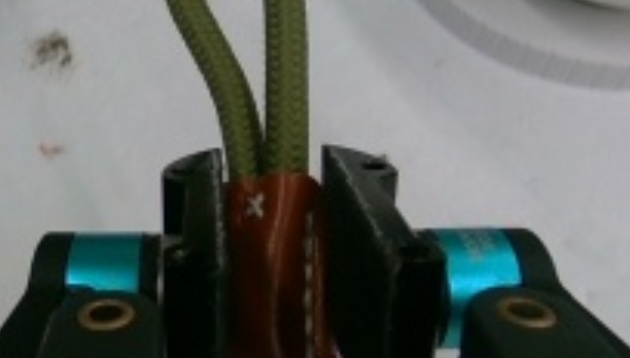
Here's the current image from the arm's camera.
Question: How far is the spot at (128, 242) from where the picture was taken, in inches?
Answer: 3.2 inches

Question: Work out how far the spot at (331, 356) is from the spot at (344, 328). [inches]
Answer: 0.2 inches

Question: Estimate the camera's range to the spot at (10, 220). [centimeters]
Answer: 25.3 centimeters

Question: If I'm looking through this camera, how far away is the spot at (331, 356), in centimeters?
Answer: 9.2 centimeters

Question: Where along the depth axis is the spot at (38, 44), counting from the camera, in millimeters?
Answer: 299 millimeters

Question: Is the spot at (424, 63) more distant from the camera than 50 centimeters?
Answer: No

